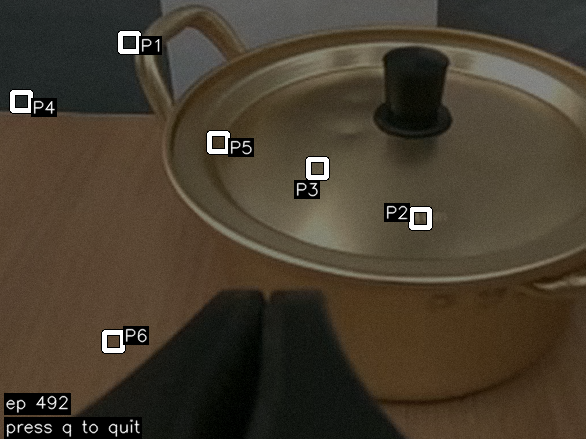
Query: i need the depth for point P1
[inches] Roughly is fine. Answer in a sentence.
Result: The estimated depth of point P1 from the camera is 20 in.
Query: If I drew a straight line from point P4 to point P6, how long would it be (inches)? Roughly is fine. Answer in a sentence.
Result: Taking depth into account, point P4 and point P6 are 11 in apart.
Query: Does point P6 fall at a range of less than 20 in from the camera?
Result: Yes
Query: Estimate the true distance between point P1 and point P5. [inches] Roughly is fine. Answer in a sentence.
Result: Measured in 3D, the distance from point P1 to point P5 is 8 in.
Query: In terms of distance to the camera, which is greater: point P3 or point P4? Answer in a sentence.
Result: Between point P4 and point P3, the one that lies farther from the camera is point P4.
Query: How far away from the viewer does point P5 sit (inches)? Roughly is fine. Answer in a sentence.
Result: Measured from the camera, point P5 is 13 in away.
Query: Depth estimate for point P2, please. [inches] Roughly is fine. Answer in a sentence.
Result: Looking through the camera, point P2 is about 11 in away.
